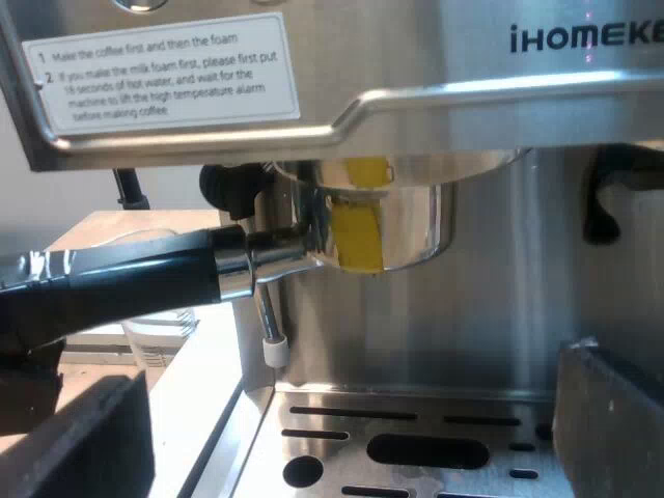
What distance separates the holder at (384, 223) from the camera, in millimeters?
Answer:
219 millimeters from the camera.
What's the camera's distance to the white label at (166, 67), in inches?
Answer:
6.3 inches.
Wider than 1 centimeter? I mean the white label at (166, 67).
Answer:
Yes
